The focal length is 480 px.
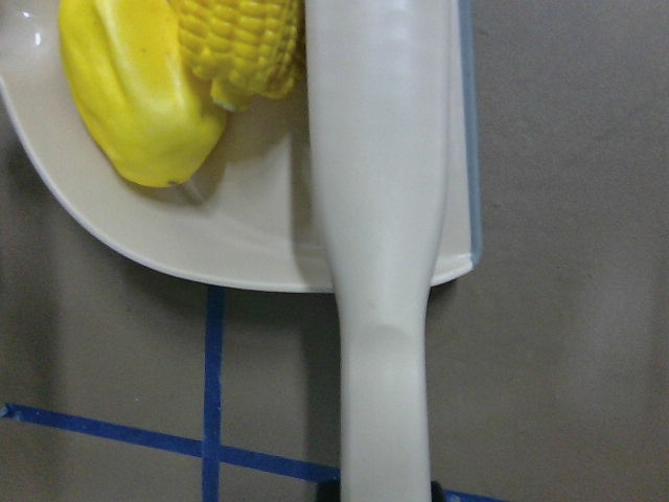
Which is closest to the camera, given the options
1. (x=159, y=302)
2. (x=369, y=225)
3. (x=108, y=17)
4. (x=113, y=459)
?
(x=369, y=225)

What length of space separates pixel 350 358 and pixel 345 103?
3.13 inches

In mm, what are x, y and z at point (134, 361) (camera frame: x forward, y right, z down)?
(263, -109, 61)

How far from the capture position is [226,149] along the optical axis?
231mm

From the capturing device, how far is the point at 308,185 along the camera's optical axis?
0.23 m

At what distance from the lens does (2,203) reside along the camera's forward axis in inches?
10.35

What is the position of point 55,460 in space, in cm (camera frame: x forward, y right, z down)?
(28.4, -16.5, 12.5)

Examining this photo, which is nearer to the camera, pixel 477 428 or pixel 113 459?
pixel 477 428

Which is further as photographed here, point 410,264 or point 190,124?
point 190,124

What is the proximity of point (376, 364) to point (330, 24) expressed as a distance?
108 millimetres

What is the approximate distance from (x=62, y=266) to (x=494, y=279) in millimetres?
225

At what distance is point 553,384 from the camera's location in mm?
220

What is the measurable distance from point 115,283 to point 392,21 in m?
0.20

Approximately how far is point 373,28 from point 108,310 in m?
0.20

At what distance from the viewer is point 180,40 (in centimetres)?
18.4

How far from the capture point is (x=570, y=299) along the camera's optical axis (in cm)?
21.3

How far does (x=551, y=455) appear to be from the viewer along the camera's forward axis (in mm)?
224

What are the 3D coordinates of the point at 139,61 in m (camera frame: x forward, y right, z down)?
(0.189, -0.077, -0.074)

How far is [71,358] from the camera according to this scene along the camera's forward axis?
0.27 m

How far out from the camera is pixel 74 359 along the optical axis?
27.0cm

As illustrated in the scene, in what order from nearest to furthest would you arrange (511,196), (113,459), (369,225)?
(369,225)
(511,196)
(113,459)

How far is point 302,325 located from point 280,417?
2.00 inches

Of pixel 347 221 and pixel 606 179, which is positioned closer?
pixel 347 221
